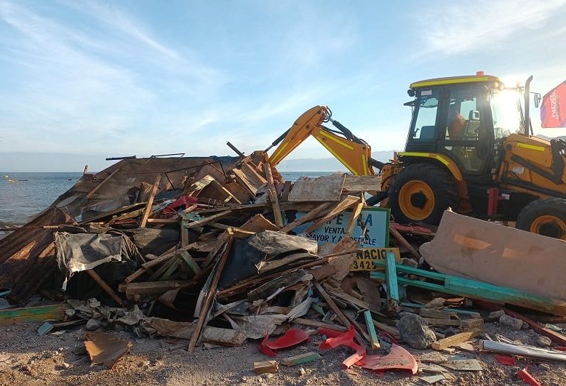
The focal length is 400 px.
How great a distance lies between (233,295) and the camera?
508 centimetres

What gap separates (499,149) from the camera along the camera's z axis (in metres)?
7.42

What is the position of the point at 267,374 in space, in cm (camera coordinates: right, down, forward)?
(-14, 167, 369)

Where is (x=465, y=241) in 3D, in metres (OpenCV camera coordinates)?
(2.55, 0.68, 5.66)

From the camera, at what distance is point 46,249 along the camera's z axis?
18.3ft

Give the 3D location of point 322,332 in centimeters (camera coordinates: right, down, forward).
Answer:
(44, 156, 450)

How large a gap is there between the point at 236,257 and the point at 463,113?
212 inches

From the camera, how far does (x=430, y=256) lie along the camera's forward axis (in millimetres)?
5930

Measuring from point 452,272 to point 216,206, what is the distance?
4304 millimetres

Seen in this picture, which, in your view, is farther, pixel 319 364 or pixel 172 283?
pixel 172 283

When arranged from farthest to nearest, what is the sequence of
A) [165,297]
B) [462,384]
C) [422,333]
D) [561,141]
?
[561,141]
[165,297]
[422,333]
[462,384]

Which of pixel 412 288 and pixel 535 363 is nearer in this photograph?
pixel 535 363

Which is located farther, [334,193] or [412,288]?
[334,193]

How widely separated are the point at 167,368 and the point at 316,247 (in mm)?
2334

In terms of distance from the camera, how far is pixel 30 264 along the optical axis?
5490 mm

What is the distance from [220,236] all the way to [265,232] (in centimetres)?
79

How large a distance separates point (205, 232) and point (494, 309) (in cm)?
440

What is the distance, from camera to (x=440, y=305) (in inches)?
201

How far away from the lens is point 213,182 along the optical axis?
9.00 meters

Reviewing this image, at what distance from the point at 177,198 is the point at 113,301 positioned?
337 cm

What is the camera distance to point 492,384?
11.7ft

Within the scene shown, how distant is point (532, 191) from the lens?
7.10 metres

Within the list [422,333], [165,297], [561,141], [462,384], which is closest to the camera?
[462,384]
